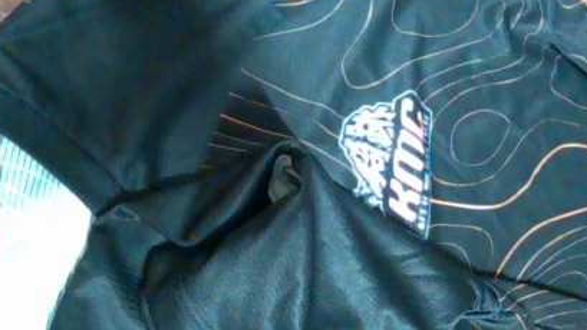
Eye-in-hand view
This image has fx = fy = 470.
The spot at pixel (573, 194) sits 30.5 cm from the camera.
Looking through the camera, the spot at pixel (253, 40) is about 22.3 cm away.
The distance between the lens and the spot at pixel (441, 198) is 26.0 cm.
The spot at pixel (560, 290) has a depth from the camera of 29.0 cm.
